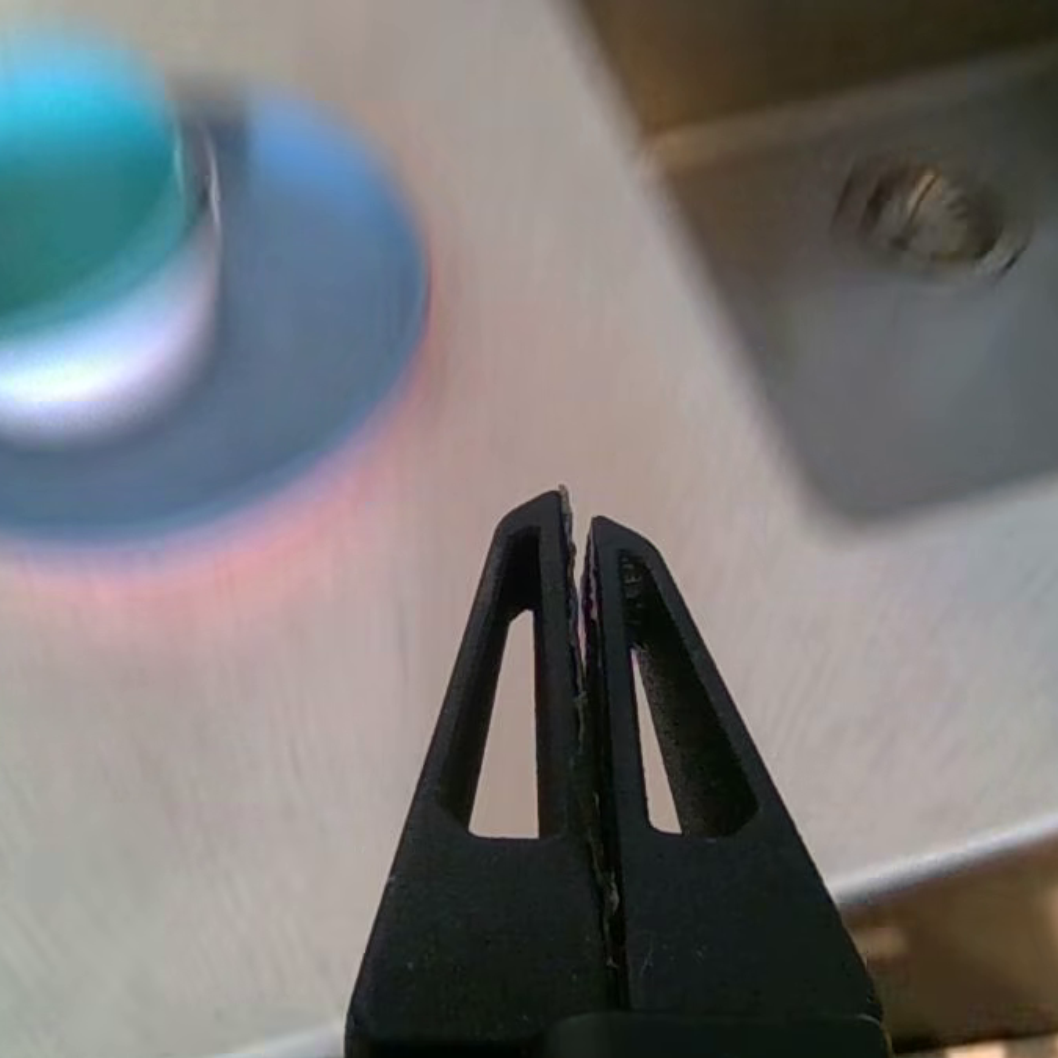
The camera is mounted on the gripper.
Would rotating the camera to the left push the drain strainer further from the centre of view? yes
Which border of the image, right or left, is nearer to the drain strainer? right
